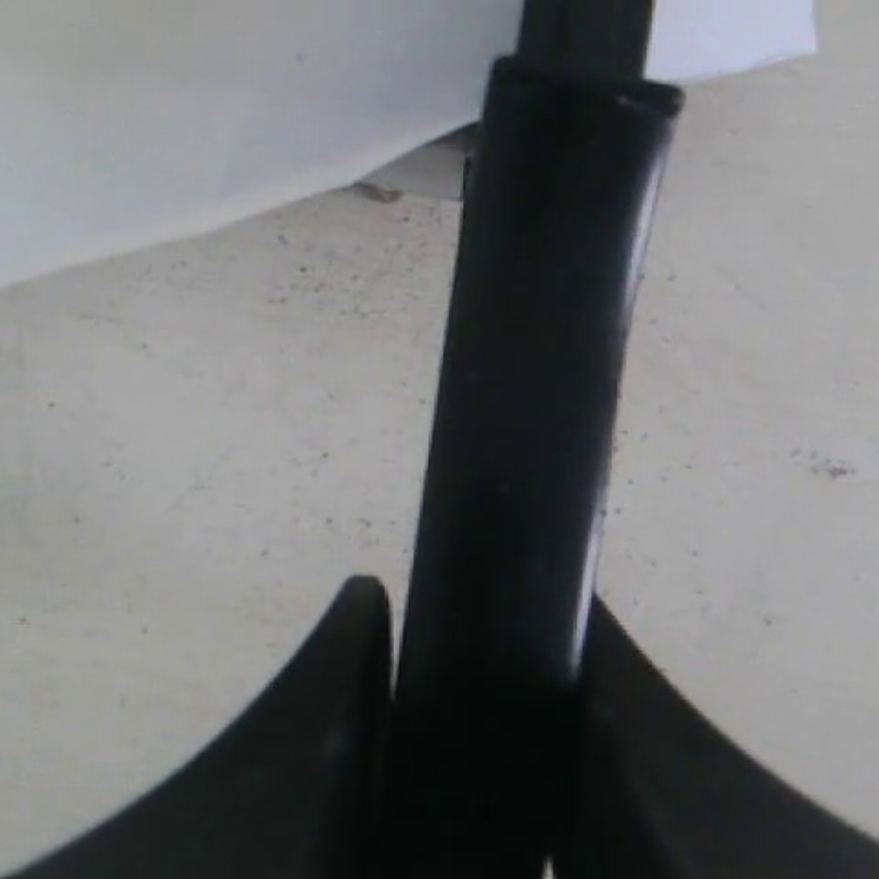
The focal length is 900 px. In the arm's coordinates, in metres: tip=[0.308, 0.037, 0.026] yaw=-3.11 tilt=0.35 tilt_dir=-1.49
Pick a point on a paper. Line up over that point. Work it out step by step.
Paper: pixel (158, 129)
Where the gripper would land: (461, 640)
Offset right in the picture ≈ -0.042 m
Offset up in the picture ≈ 0.067 m
Picture right, in the arm's axes = (cos(yaw), sin(yaw)) = (cos(-3.11), sin(-3.11)) = (-1.000, -0.032)
Picture up, in the arm's axes = (-sin(yaw), cos(yaw)) = (0.032, -1.000)
Move = offset right * picture right + offset up * picture up = -0.042 * (-1.000, -0.032) + 0.067 * (0.032, -1.000) = (0.044, -0.066) m
New position = tip + move = (0.308, 0.037) + (0.044, -0.066) = (0.352, -0.029) m
Length of the move = sqrt(0.044^2 + (-0.066)^2) = 0.079 m
Lined up before moving (within 0.02 m)? 0.079 >= 0.02, so no
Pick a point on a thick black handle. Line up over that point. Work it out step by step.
Thick black handle: pixel (542, 368)
Where the gripper would land: (461, 640)
Offset right in the picture ≈ 0.007 m
Offset up in the picture ≈ 0.035 m
Picture right, in the arm's axes = (cos(yaw), sin(yaw)) = (cos(-3.11), sin(-3.11)) = (-1.000, -0.032)
Picture up, in the arm's axes = (-sin(yaw), cos(yaw)) = (0.032, -1.000)
Move = offset right * picture right + offset up * picture up = 0.007 * (-1.000, -0.032) + 0.035 * (0.032, -1.000) = (-0.006, -0.035) m
New position = tip + move = (0.308, 0.037) + (-0.006, -0.035) = (0.302, 0.002) m
Length of the move = sqrt((-0.006)^2 + (-0.035)^2) = 0.036 m
Lined up before moving (within 0.02 m)? 0.036 >= 0.02, so no
